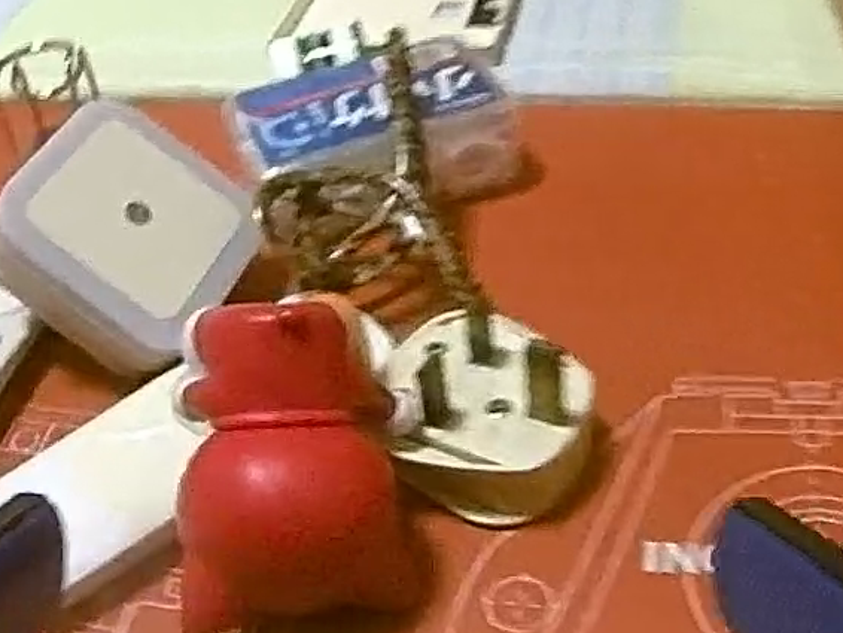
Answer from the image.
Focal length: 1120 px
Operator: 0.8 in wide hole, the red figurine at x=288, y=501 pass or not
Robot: no
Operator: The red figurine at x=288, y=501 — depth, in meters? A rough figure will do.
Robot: about 0.21 m
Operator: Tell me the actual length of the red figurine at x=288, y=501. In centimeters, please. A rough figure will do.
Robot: about 6 cm
